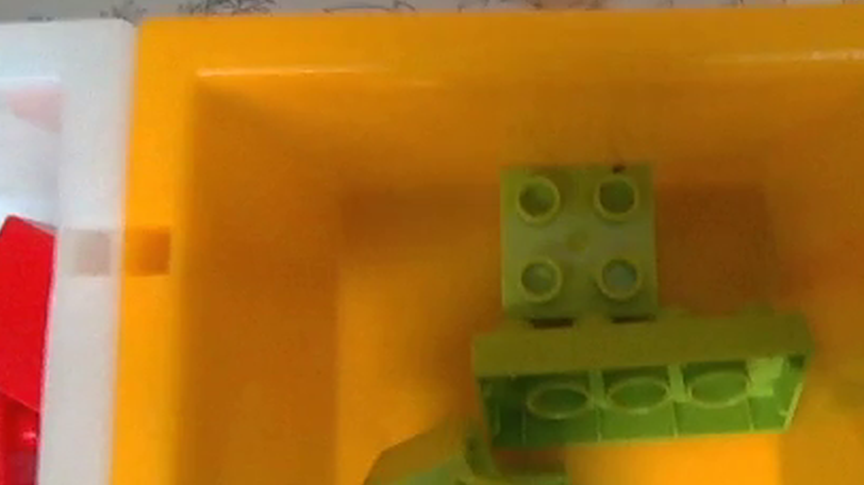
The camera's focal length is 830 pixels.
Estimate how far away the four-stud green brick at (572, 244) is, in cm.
16.5
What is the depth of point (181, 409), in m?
0.115
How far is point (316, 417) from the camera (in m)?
0.171
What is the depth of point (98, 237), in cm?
11.7
